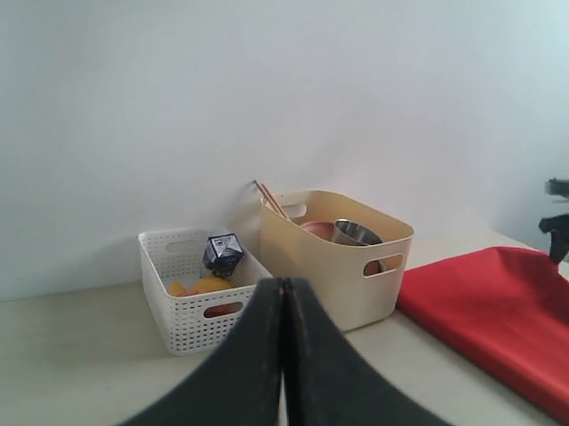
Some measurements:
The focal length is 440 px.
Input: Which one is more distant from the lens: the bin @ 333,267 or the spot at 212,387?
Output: bin @ 333,267
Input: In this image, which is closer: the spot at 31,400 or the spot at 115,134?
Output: spot at 31,400
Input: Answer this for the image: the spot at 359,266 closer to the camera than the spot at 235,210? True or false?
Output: True.
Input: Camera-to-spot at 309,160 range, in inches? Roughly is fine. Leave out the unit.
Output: 31
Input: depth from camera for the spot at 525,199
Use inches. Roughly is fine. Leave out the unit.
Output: 44
